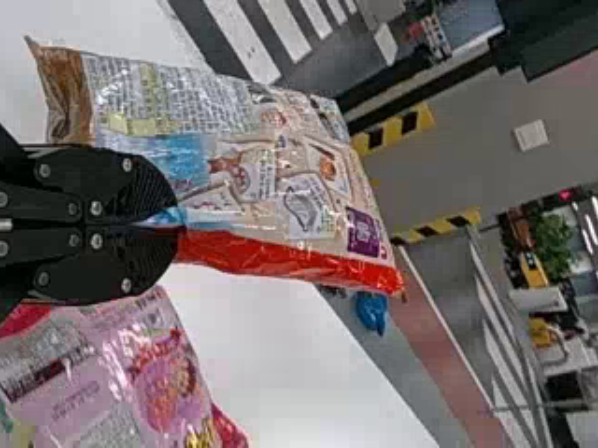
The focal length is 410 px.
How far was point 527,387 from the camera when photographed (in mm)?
6820

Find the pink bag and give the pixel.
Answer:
[116,383]

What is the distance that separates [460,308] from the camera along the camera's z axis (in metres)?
4.649

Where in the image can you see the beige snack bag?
(275, 168)

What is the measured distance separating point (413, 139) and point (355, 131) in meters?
0.864

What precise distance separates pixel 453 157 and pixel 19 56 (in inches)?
80.30

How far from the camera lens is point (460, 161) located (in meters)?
2.074

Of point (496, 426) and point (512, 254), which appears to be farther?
point (512, 254)

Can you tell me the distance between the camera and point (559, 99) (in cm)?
181.9

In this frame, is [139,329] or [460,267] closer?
[139,329]

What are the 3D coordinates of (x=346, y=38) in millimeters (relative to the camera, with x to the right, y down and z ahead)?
(529, -2069, 4479)

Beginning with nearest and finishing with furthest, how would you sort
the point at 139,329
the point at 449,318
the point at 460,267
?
the point at 139,329 → the point at 449,318 → the point at 460,267

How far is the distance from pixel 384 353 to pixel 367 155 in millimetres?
1238

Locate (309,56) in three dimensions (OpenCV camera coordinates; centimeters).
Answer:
(8.2, -134.0, 323.3)

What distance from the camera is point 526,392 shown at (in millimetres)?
6524

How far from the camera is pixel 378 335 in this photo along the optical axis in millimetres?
2548

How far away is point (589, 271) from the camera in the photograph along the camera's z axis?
1015.5cm

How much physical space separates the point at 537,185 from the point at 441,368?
1989mm

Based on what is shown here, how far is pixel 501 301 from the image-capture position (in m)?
7.321
